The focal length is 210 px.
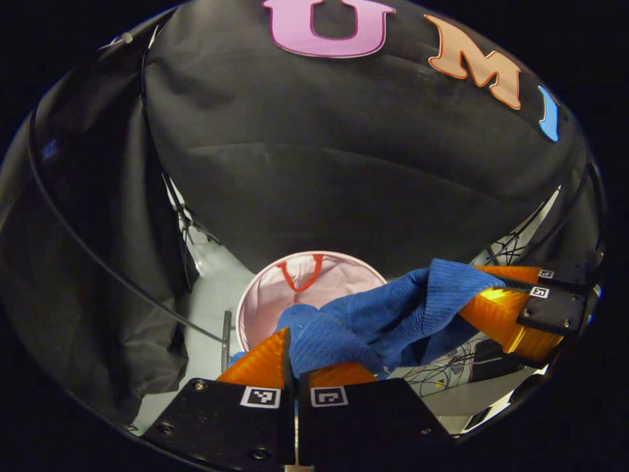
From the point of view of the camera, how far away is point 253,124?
1.388ft

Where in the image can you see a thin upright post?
(225, 331)

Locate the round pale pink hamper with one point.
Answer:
(265, 298)

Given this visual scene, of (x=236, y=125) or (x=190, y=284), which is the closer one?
(x=236, y=125)

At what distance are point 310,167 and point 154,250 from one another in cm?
57.4

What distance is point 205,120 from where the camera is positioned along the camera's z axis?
1.316 feet

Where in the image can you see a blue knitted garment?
[382,318]

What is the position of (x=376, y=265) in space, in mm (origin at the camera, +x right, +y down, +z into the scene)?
(229, 123, 741)

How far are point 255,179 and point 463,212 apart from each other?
63.2cm

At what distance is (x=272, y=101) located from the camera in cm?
37.6

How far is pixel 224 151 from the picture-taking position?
18.63 inches

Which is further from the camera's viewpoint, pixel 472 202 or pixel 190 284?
pixel 190 284

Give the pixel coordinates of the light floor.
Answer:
(206, 301)

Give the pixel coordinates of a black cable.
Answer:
[118, 275]

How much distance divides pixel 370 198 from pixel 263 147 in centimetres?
32.6

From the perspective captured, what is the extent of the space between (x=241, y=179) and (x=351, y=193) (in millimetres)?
306

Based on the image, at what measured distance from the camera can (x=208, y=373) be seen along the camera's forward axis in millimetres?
586

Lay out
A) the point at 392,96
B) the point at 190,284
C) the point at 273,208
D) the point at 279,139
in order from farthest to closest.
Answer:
1. the point at 190,284
2. the point at 273,208
3. the point at 279,139
4. the point at 392,96

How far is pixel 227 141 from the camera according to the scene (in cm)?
45.5

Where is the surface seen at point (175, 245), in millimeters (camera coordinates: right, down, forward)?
(-517, 40, 657)

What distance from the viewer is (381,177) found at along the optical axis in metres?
0.516

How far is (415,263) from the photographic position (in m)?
0.706
